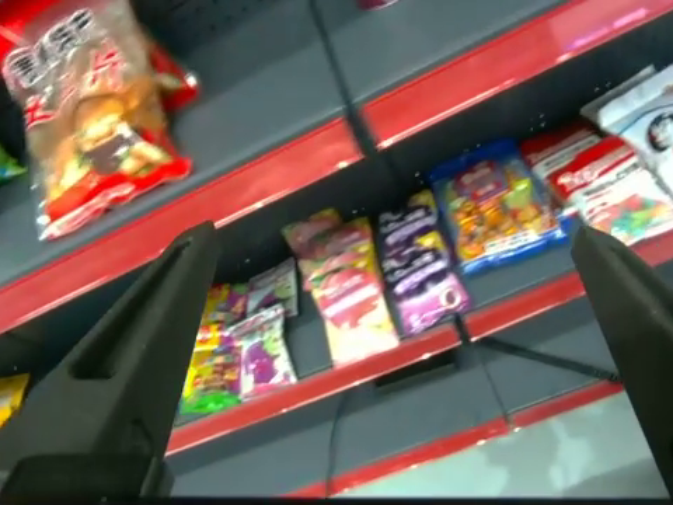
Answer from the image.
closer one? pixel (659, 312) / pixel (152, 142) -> pixel (659, 312)
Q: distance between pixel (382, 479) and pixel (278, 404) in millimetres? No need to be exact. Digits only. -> 416
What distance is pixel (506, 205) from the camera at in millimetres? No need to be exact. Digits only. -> 720
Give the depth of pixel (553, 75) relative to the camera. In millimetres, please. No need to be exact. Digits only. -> 750
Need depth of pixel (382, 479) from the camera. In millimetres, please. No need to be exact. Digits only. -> 1030
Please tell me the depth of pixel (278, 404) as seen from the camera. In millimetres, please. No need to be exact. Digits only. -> 771
